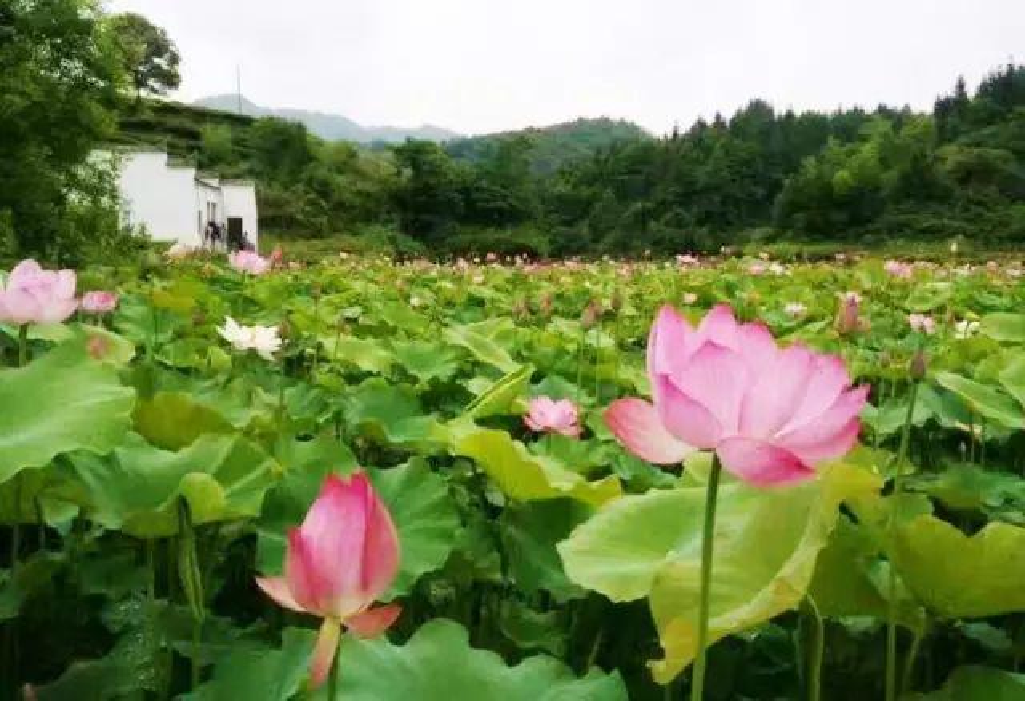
**Give the depth of the pink lotus flower near (740, 399) relative to the camera.**
1.40 meters.

**Who is nearer to the camera, point (50, 231) or the green lotus leaf near (739, 564)?**
The green lotus leaf near (739, 564).

**Quick one: depth of point (564, 503)?**
1.43 meters.

**Point (532, 484) nearer to the lens than point (76, 143)? Answer yes or no.**
Yes.

**For the log: distance between the pink lotus flower near (740, 399) and the green lotus leaf near (739, 564)?**
0.14 meters.

